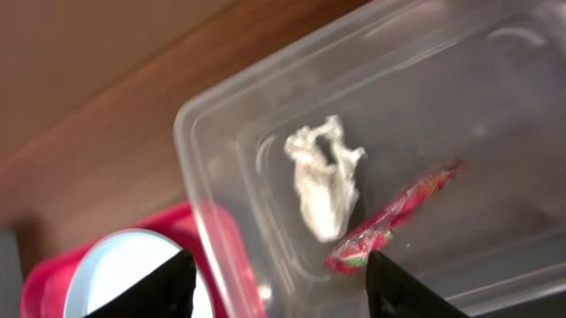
Q: Starting at the middle of the photo, does the path to the red wrapper head towards or away from the left border?
A: away from
Q: In the camera's view, would moving the gripper a little to the right bring it sideways nearer to the red wrapper?
A: yes
